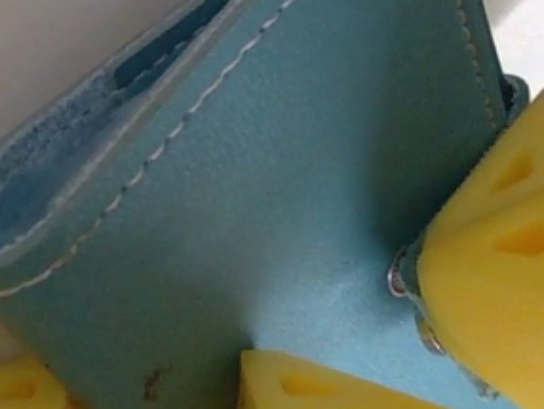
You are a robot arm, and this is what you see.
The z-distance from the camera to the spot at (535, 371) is 8.6 cm.
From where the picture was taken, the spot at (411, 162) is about 10.2 cm away.
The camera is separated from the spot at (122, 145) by 6.8 cm.
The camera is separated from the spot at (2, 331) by 8.4 cm.
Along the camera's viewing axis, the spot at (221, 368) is 8.9 cm out.
